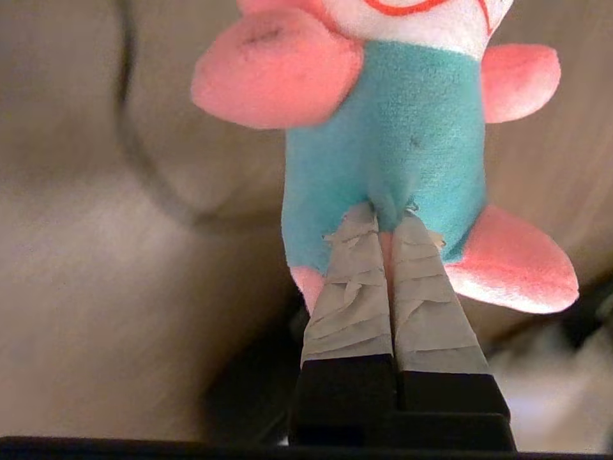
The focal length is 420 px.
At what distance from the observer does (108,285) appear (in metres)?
0.578

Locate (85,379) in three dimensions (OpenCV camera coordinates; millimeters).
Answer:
(-323, 220, 627)

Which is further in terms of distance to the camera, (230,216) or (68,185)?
(230,216)

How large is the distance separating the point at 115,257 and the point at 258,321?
295mm

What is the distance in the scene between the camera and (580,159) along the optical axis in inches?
47.32

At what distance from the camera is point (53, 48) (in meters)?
0.431

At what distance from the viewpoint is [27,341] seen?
554 millimetres

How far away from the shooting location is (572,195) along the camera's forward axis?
1280mm

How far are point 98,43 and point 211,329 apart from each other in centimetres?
45.5

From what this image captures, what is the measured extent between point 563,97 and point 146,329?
1.097 meters

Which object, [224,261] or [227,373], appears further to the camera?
[227,373]

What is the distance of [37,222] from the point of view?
49.5cm

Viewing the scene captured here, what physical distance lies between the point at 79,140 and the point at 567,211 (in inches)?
55.05

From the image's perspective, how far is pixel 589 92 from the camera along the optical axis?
1078 millimetres

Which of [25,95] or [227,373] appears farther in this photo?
[227,373]

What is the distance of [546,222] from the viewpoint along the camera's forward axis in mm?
1251

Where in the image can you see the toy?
[389,128]

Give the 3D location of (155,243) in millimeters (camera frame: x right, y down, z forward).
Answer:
(-207, 19, 588)
